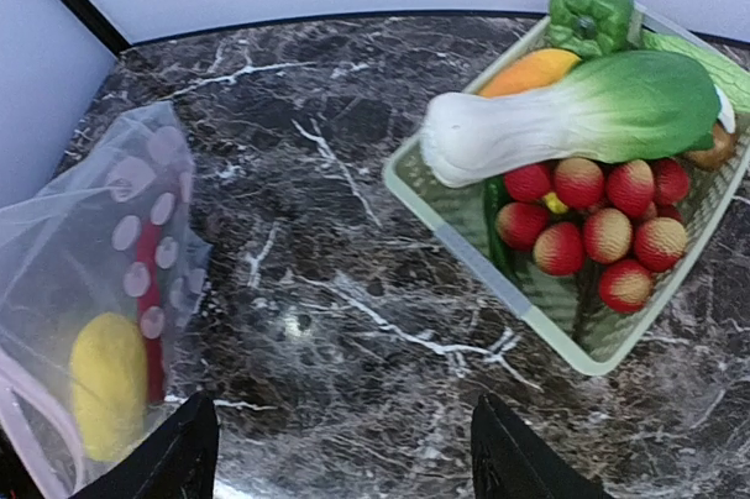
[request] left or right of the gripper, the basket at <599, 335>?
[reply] right
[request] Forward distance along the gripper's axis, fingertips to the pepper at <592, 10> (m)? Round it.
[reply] 0.24
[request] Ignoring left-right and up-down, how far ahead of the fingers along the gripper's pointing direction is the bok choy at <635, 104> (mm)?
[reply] 166
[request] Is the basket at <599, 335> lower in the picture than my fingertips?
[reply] no
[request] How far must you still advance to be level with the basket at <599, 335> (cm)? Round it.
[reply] 14
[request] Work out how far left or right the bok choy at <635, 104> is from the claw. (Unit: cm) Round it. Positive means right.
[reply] +19
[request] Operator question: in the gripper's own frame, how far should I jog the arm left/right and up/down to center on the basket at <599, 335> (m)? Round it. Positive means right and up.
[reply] (+0.19, -0.12)
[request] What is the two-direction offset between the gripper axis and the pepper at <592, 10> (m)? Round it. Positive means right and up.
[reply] (+0.19, +0.11)
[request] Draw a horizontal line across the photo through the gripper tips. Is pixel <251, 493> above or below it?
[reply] below
